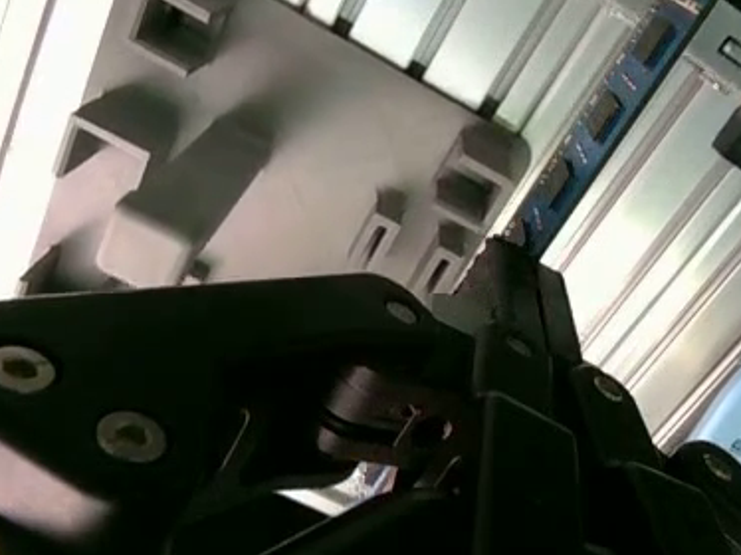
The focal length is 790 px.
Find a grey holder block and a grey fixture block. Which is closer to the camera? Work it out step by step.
Grey holder block: at (165, 222), depth: about 26.7 cm
Grey fixture block: at (129, 119), depth: about 36.5 cm
Compare the depths: 26.7 < 36.5
Answer: grey holder block
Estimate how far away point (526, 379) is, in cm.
11.6
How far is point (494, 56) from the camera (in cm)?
37.4
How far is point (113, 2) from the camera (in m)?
0.355
